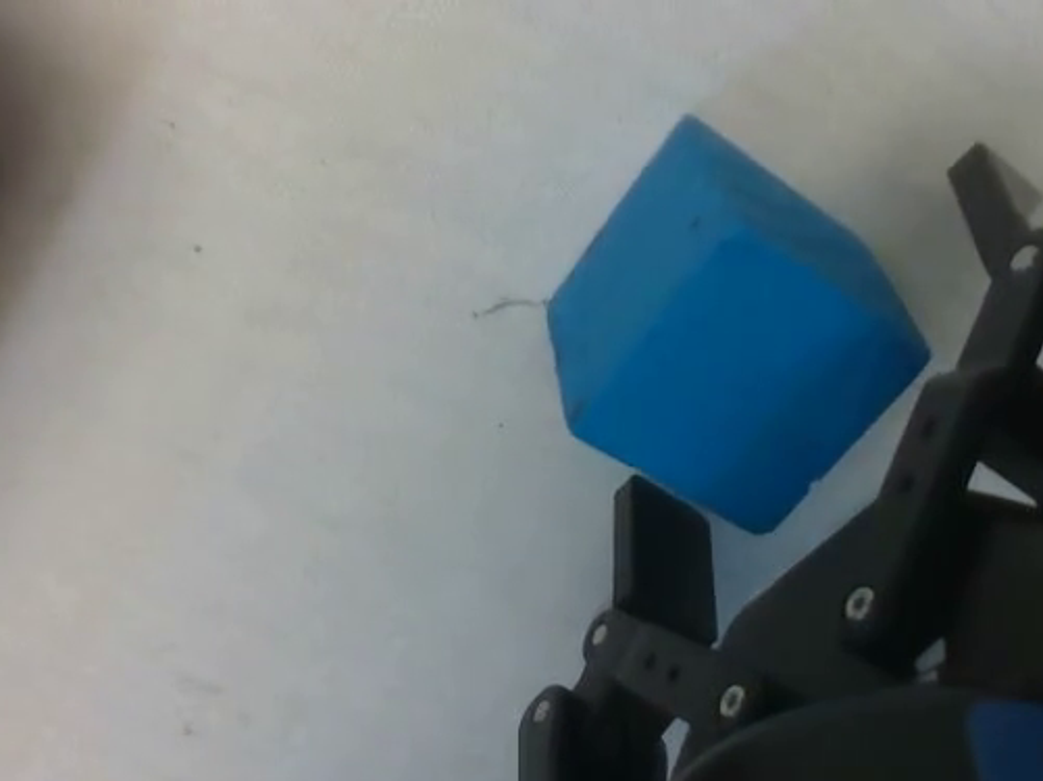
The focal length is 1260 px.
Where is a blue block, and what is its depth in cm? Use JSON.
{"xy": [735, 338], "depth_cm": 22.0}
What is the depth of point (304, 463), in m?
0.285
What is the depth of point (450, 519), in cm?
29.9
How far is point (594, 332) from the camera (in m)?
0.239
